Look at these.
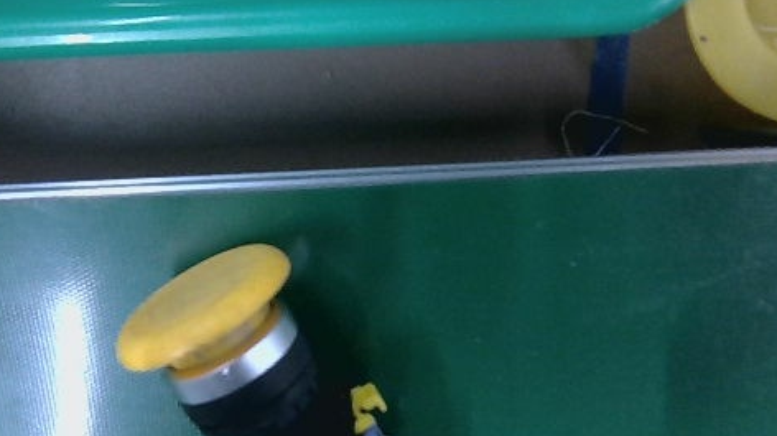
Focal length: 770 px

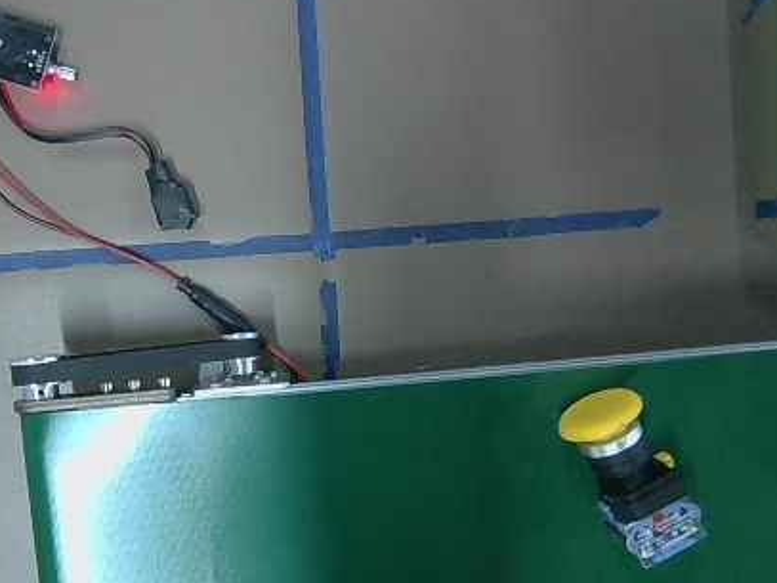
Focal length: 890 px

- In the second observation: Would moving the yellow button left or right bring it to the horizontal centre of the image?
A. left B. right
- A
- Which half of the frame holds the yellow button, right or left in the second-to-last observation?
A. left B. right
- A
